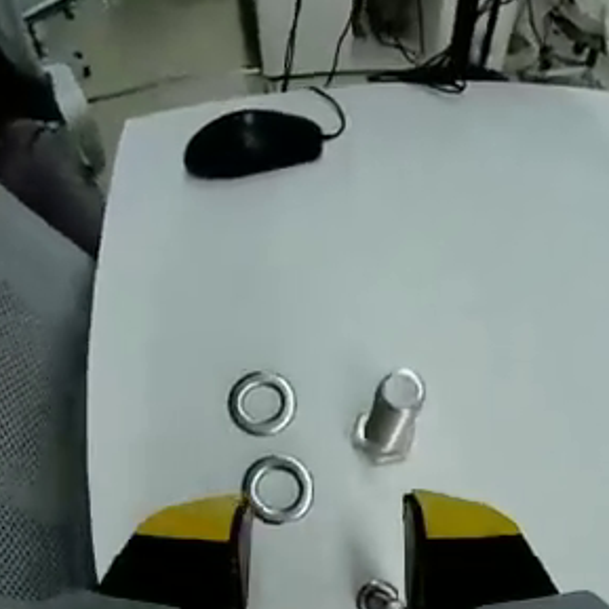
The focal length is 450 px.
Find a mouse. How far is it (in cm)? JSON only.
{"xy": [245, 144], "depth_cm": 32.2}
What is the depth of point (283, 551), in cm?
18.8
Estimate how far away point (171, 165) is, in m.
0.35
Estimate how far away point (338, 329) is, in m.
0.26
